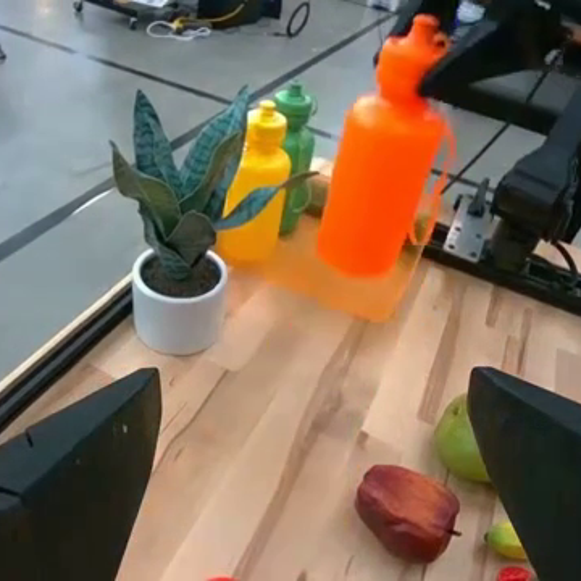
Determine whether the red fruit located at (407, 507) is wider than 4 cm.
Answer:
Yes.
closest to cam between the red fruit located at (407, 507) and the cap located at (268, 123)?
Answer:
Pretty sure it's the red fruit.
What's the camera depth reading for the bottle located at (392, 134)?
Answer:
The depth is 35.6 cm.
